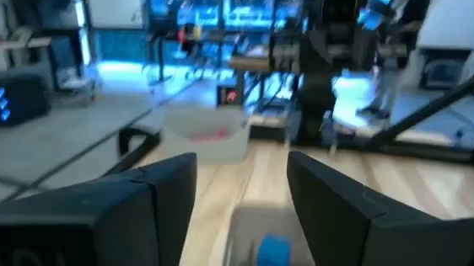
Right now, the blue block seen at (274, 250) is 8.9 in from the gripper tips.
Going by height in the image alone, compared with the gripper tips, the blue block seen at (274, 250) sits lower.
